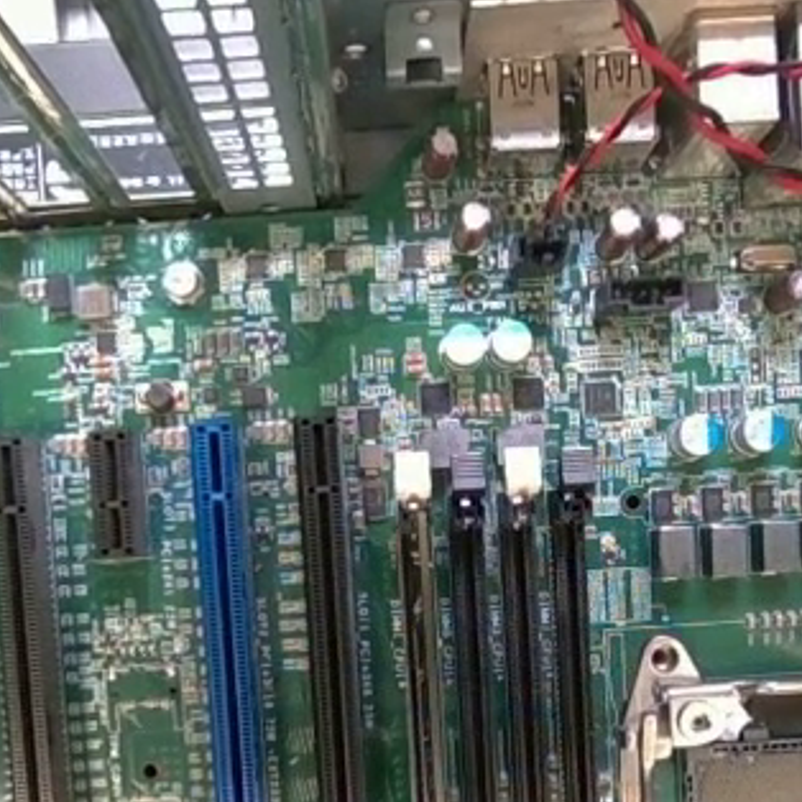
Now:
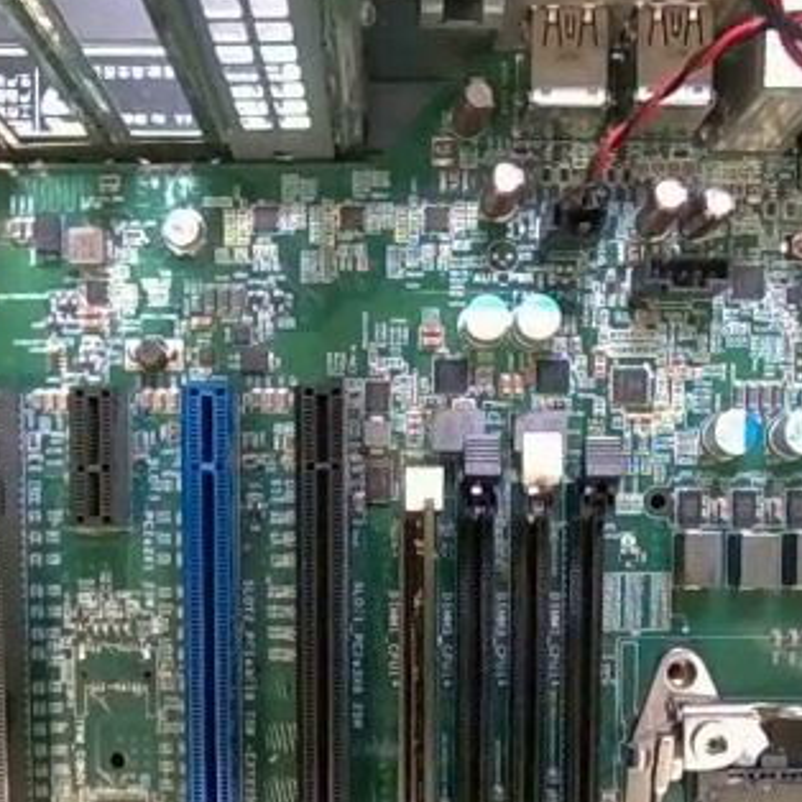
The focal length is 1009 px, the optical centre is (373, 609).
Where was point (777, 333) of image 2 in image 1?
[732, 341]
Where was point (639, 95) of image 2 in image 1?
[590, 135]
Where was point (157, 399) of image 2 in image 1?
[167, 437]
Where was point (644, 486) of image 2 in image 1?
[619, 489]
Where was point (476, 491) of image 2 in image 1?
[464, 504]
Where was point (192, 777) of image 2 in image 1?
[220, 783]
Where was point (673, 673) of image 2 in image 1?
[657, 658]
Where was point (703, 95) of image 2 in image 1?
[648, 132]
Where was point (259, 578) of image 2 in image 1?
[270, 595]
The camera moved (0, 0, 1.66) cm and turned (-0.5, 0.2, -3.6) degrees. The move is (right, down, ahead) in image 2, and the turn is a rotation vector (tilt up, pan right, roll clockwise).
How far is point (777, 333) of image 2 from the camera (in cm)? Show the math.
Same point in image 1: (732, 341)
Lens distortion: small
Without the rotation = (732, 341) rotated by (0.5, -0.2, 3.6) degrees = (745, 355)
Disparity in x = 745 - 777 = -32 px
Pixels from centre = 745 - 373 = 372 px
Depth = (focal length × move right - pixels from centre × move ahead) / disparity = (1009 × 0 - 372 × 1.66) / (-32) = (0 - 617.52) / (-32) = -617.52 / (-32) = 19.3 cm
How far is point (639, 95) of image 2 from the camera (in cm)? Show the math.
Same point in image 1: (590, 135)
Lens distortion: small
Without the rotation = (590, 135) rotated by (0.5, -0.2, 3.6) degrees = (617, 139)
Disparity in y = 139 - 95 = 44 px
Pixels from centre = 139 - 609 = -470 px
Depth = (focal length × move down - pixels from centre × move ahead) / disparity = (1009 × 0 - (-470) × 1.66) / 44 = (0 - (-780.2)) / 44 = 780.2 / 44 = 17.7 cm
